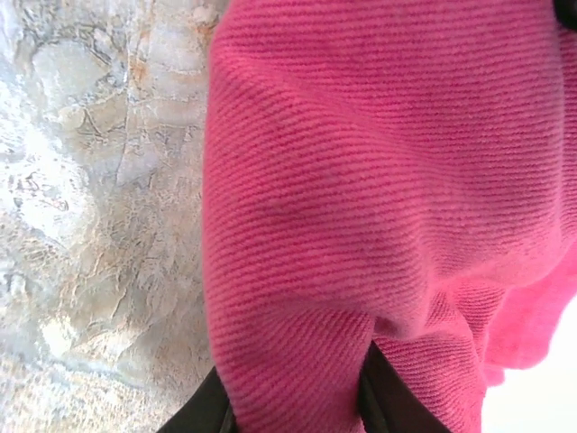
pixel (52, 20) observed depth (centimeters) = 6.9
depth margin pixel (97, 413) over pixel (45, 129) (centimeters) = 3.0
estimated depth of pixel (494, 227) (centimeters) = 7.4
